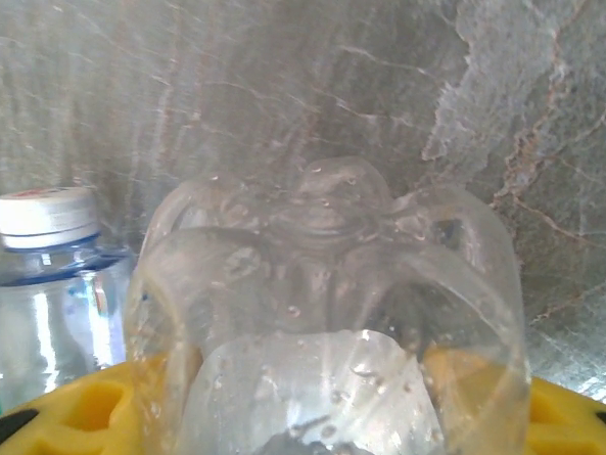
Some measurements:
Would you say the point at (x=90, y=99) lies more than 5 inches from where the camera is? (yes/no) yes
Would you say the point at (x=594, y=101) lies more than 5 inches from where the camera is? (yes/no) no
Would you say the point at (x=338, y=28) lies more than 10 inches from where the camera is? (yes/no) no
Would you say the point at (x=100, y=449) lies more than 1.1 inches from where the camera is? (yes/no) yes
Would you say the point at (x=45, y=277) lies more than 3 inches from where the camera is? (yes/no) yes
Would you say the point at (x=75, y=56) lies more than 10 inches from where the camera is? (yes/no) no
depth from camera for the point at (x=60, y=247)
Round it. approx. 6 inches
